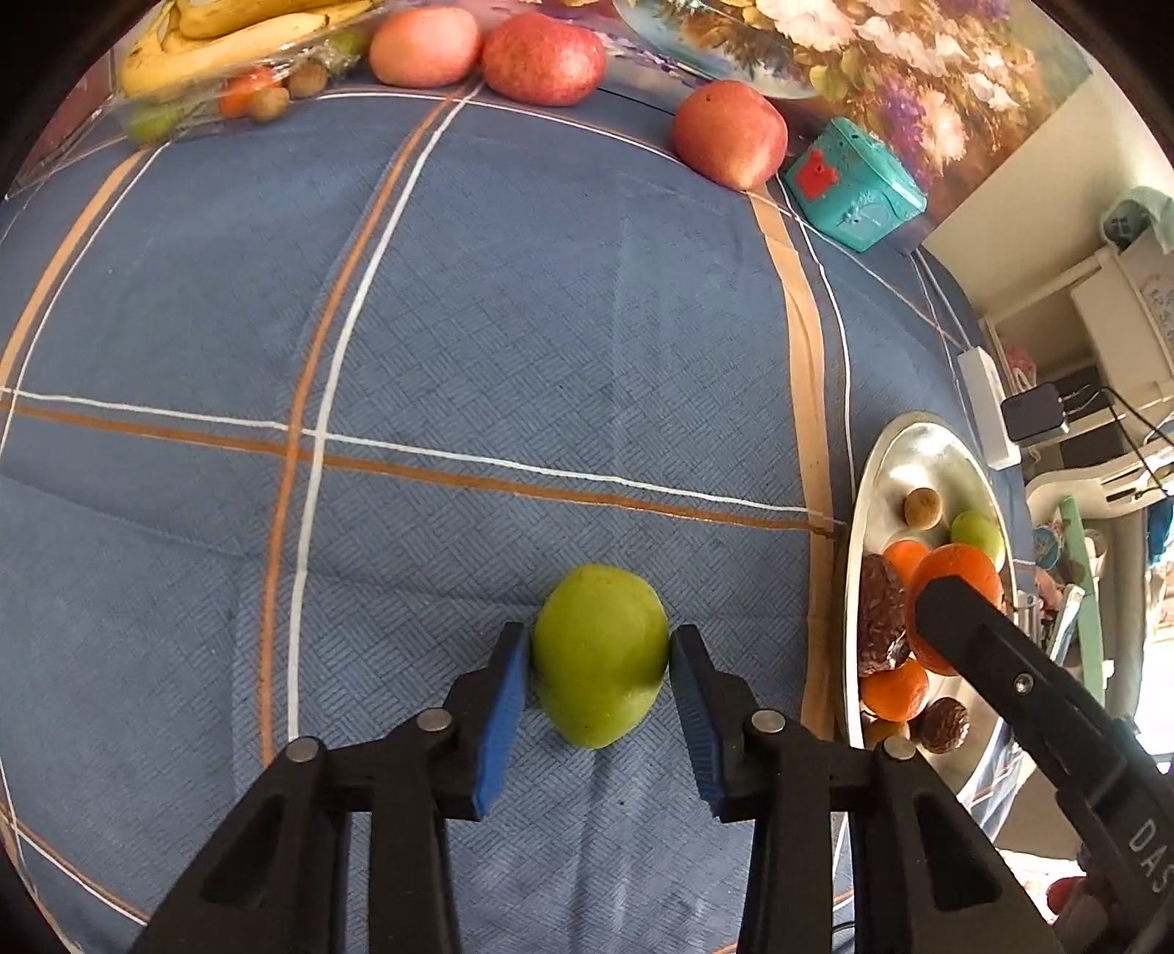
Q1. Across, is the green fruit @ <601, 630> bigger than 21 millimetres? Yes or no?
A1. yes

Q2. Which is at a greater distance from the camera, the steel bowl or the green fruit @ <601, 630>?
A2. steel bowl

Q3. Distance of the teal toy box from the lens in millimetres?
A3. 218

